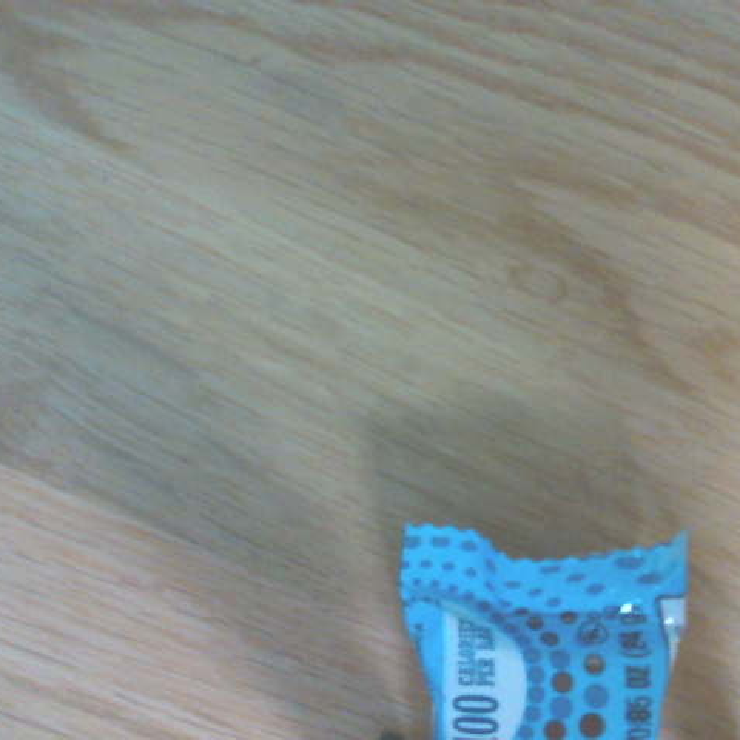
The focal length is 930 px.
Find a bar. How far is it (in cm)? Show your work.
Pixel: (546, 648)
Endpoints: (409, 631), (680, 639)
Size in pixels = √((680 − 409)² + (639 − 631)²) = 271 px
Actual size ≈ 3.7 cm
Distance = focal length × actual size ÷ size in pixels = 930 × 3.7 ÷ 271 = 12.7 cm
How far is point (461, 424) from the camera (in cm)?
14.0
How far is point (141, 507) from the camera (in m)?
0.140
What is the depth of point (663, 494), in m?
0.140
